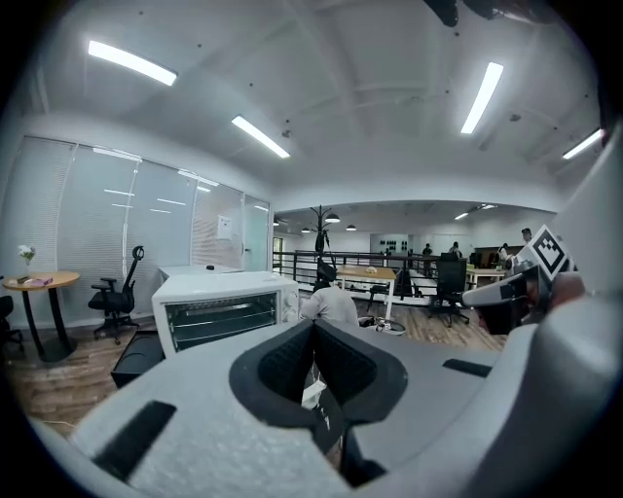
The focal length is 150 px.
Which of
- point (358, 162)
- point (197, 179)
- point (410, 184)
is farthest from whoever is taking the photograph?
point (358, 162)

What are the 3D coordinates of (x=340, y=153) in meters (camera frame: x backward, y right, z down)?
(-3.239, 0.716, -2.354)

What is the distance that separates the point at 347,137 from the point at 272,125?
1.705 metres

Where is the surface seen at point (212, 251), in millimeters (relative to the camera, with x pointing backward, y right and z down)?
(-2544, -1917, 71)

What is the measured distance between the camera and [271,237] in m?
4.004

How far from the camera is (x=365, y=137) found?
2827 mm

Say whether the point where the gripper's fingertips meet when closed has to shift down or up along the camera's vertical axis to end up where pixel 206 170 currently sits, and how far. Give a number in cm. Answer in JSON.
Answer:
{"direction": "up", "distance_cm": 154.5}

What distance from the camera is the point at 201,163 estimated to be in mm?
2170

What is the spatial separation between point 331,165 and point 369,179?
1.031 meters

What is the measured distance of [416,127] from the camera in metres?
2.172

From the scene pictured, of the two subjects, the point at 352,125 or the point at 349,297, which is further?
the point at 352,125

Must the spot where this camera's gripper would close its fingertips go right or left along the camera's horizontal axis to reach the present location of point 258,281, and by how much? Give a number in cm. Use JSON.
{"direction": "left", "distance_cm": 18.6}

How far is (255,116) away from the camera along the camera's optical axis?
2123 mm

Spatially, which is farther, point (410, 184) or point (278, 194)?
point (278, 194)

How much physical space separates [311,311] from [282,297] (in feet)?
3.158

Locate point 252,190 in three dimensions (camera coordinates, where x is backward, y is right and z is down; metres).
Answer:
(-3.375, -1.461, -1.440)

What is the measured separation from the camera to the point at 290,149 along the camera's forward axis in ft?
10.933

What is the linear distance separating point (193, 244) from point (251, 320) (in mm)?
2616

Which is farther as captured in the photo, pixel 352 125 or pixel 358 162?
pixel 358 162

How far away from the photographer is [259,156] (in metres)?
3.409

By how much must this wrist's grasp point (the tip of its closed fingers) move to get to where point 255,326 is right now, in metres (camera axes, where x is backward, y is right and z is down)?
(-0.302, -0.183, 0.194)

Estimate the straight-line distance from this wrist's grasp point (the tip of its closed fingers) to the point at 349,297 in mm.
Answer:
1419

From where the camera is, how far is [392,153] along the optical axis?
8.764 feet

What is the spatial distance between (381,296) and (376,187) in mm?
2333

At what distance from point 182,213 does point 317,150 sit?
3.425 metres

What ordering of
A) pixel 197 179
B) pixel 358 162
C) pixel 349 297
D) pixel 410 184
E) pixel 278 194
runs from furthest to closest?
pixel 278 194 > pixel 358 162 > pixel 410 184 > pixel 197 179 > pixel 349 297

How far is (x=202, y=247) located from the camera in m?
2.363
